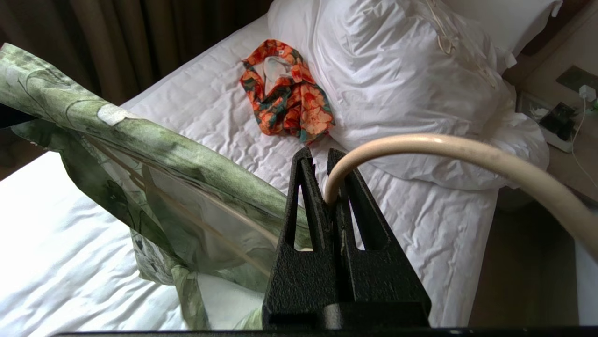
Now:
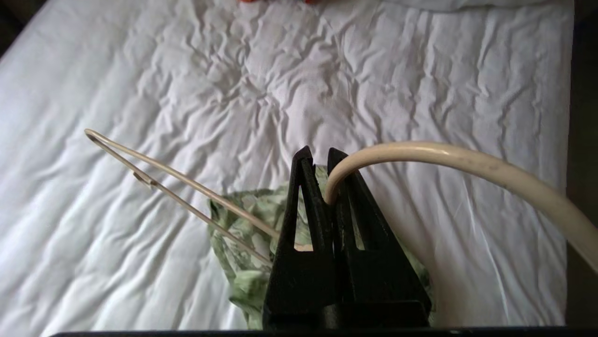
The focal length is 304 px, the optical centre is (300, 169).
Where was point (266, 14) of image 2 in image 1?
[277, 146]
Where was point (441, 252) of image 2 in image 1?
out of view
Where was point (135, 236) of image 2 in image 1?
[128, 278]
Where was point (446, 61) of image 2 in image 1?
[393, 213]
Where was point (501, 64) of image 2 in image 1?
[432, 227]
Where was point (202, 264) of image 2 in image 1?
[168, 315]
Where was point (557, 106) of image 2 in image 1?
[467, 269]
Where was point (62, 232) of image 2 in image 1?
[78, 260]
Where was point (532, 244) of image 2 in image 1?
out of view
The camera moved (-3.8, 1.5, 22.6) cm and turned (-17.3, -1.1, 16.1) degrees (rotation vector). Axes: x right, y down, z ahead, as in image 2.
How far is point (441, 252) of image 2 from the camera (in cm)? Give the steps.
Match in image 1: out of view, so can't triangulate
Depth by eye ≈ 52.6 cm
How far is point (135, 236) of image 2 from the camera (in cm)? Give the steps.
Match in image 1: (128, 278)
Lens distortion: small
With the camera's turn undone = (128, 278) rotated by (17.3, 1.1, -16.1) degrees = (170, 221)
Disparity in x = 170 − 135 = 35 px
Pixels from centre = 170 − 300 = -130 px
Depth = (focal length × move right − pixels from centre × move ahead) / disparity = (304 × (-3.8) − (-130) × 22.6) / 35 = (-1155.2 − (-2938)) / 35 = 1782.8 / 35 = 50.9 cm
